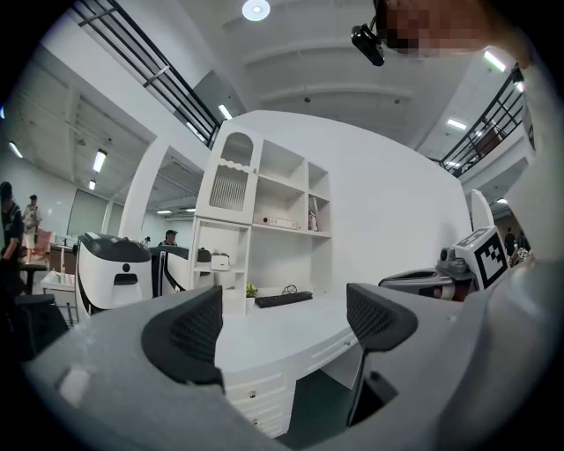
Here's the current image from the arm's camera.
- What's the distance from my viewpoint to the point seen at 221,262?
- 23.5 inches
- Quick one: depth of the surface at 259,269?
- 53.2 inches
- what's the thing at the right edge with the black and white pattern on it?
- It looks like part of a gripper or similar device with a square black and white marker on it.
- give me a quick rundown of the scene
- A gripper's two dark ridged fingers reach toward a white desk with drawers and a shelving unit, set against a white partition. Black and white machines stand to the left, with a few people in the background. It's a big indoor space with a high white ceiling, strip lights and black railings up top.
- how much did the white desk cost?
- Can't tell, nothing in the photo shows a price for the desk.
